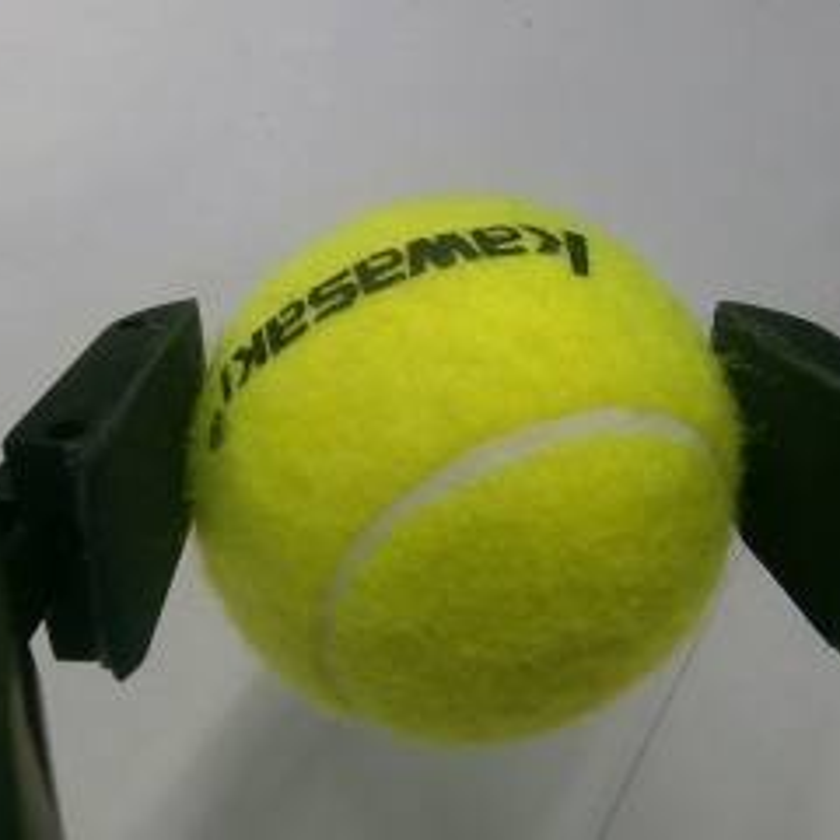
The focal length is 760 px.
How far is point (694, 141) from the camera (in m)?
0.265
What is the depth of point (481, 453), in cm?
7.7
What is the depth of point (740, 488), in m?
0.104
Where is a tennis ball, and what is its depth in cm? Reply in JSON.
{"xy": [463, 435], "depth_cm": 7.7}
